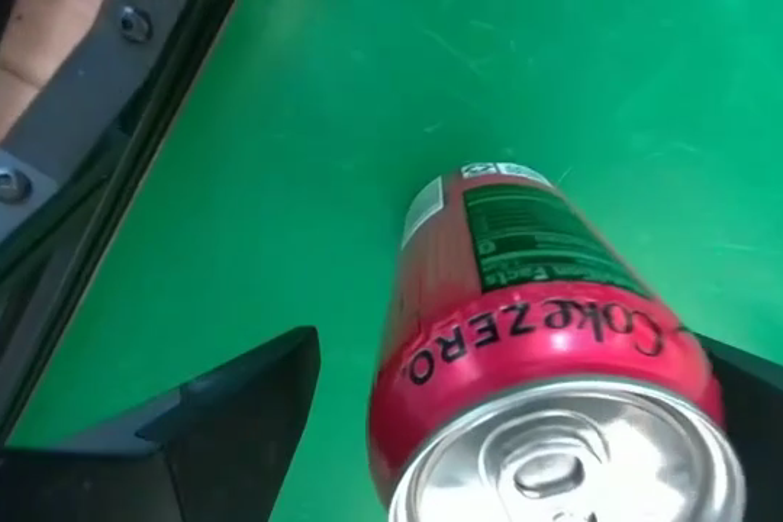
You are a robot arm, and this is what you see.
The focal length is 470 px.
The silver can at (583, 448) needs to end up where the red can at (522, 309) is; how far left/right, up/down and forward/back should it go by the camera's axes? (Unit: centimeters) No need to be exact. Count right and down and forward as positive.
[-1, -2, +0]
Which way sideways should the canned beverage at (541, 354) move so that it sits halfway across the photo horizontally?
left
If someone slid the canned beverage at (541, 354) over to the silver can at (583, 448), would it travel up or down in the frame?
down
